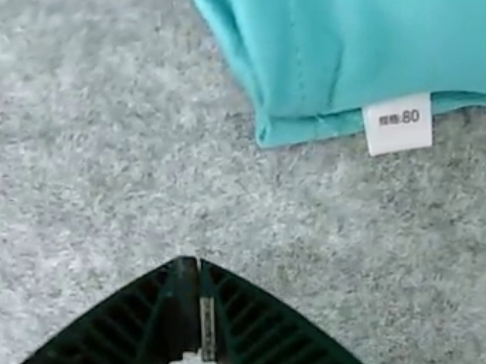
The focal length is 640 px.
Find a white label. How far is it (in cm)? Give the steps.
Pixel: (401, 122)
Endpoints: (364, 129), (432, 118)
Size in pixels = sqrt((432 - 364)^2 + (129 - 118)^2) = 69 px
Actual size ≈ 1.6 cm
Distance from the camera = focal length * actual size / size in pixels = 640 * 1.6 / 69 = 14.8 cm
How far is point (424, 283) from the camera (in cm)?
17.9
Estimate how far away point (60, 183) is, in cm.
16.4
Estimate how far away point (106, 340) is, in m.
0.106
